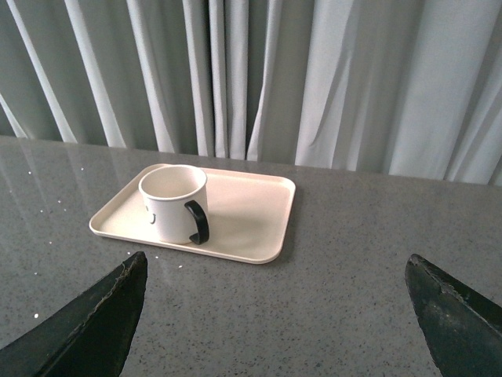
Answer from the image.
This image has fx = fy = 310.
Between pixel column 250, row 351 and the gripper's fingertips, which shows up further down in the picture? pixel column 250, row 351
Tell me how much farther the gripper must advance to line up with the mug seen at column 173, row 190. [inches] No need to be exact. 14
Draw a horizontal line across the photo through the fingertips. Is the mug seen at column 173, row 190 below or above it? above
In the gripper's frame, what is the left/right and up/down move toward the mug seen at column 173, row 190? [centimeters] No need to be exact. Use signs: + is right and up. -13, -17
